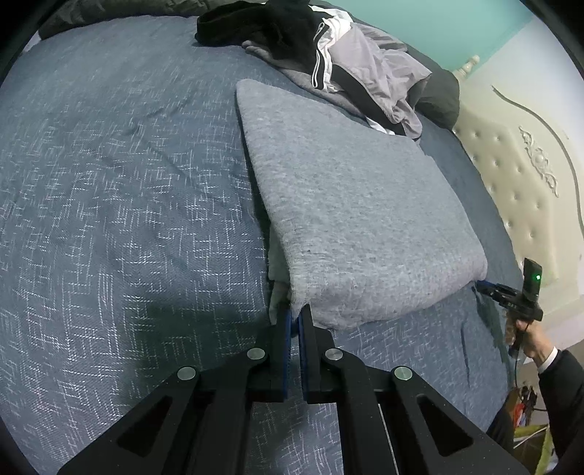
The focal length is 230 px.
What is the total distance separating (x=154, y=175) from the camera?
14.1 cm

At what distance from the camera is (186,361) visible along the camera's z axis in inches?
4.36

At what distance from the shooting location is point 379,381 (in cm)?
6.3

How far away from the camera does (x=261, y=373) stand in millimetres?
68

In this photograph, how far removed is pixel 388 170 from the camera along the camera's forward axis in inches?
11.00

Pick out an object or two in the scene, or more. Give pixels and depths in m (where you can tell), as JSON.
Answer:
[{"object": "cream tufted headboard", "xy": [511, 174]}, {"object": "turquoise wall", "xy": [438, 29]}, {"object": "folded grey garment", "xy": [350, 204], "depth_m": 0.192}, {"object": "blue bedspread", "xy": [120, 189], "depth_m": 0.123}]

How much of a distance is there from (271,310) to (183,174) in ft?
0.398

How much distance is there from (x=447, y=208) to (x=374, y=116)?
22.2 cm

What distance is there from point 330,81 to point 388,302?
375 mm

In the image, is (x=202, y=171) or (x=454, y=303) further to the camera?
(x=454, y=303)

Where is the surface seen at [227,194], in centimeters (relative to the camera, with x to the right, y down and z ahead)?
(-4.9, -4.3, 16.4)

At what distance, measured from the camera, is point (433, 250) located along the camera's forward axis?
9.07 inches

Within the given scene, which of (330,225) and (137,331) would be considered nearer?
(137,331)

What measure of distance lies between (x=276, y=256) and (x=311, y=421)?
0.127 m

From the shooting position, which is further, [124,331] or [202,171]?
[202,171]

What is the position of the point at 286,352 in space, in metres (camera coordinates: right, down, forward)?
(-0.002, 0.038, 0.079)

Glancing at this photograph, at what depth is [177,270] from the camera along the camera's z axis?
0.415 feet

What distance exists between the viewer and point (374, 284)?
153mm
